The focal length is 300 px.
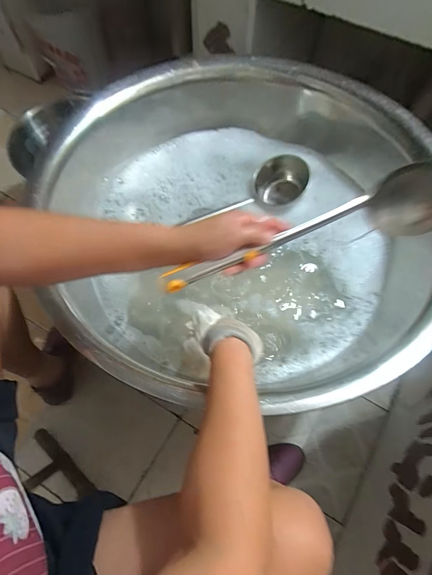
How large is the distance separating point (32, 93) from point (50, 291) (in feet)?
3.990

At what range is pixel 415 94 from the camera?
100.5 centimetres

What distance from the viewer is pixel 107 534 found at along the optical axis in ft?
0.938

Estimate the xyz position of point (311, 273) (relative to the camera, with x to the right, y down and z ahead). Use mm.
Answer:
(196, -17, 637)

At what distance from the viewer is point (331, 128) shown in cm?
94.6

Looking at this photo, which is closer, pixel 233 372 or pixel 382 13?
pixel 233 372

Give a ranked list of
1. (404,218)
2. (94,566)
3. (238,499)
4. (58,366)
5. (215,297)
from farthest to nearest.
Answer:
(58,366) > (215,297) > (404,218) > (94,566) > (238,499)

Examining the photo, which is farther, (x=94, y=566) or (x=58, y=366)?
(x=58, y=366)

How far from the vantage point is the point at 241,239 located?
1.188 ft

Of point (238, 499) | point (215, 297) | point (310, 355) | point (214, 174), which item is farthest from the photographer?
point (214, 174)

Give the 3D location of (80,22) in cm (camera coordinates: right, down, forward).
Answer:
(-43.5, -81.3, 109.8)

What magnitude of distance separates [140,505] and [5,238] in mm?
336

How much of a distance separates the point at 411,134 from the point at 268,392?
579 mm

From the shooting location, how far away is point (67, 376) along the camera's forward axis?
2.370ft

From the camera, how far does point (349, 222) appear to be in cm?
66.6

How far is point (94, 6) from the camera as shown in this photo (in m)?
1.082

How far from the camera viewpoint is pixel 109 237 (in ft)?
1.130

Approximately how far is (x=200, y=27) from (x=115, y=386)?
3.136 feet

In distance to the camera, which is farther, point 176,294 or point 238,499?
point 176,294

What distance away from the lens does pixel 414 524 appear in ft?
1.425

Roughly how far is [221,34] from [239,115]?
199mm

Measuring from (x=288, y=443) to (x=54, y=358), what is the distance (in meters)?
0.595

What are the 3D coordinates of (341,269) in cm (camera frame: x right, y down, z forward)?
(25.4, -2.6, 63.4)
